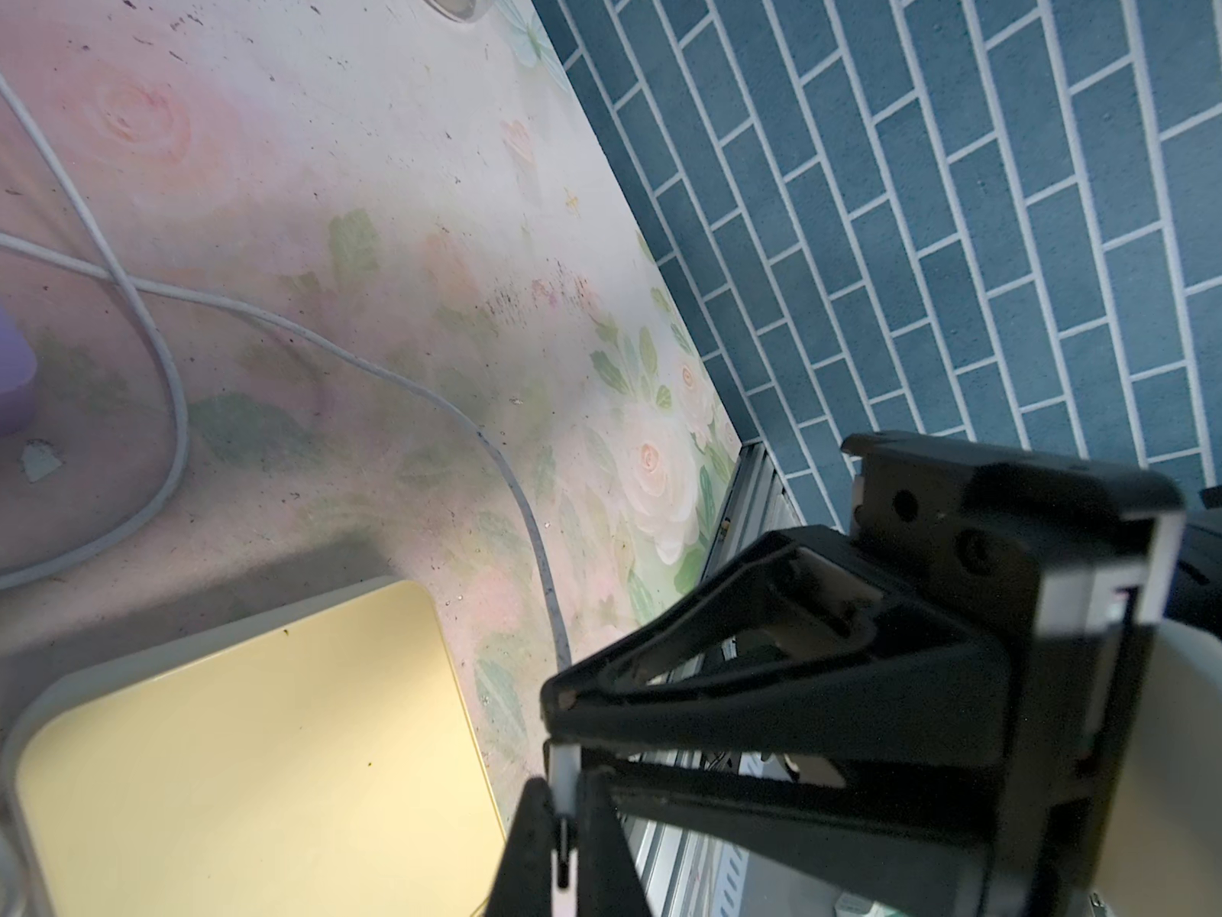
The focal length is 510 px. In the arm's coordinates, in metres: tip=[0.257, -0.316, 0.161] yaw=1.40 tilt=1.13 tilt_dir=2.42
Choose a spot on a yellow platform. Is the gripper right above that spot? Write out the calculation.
Yellow platform: at (247, 772)
Where the gripper would land: (305, 761)
Offset right in the picture ~ -0.017 m
Offset up in the picture ~ -0.002 m
Picture right, in the arm's axes = (cos(yaw), sin(yaw)) = (cos(1.40), sin(1.40)) = (0.170, 0.985)
Picture up, in the arm's axes = (-sin(yaw), cos(yaw)) = (-0.985, 0.170)
Move = offset right * picture right + offset up * picture up = -0.017 * (0.170, 0.985) + (-0.002) * (-0.985, 0.170) = (-0.001, -0.017) m
Target = tip + move = (0.257, -0.316) + (-0.001, -0.017) = (0.256, -0.333) m
Length of the move = sqrt((-0.001)**2 + (-0.017)**2) = 0.017 m
Lined up (within 0.02 m)? 0.017 < 0.02, so yes
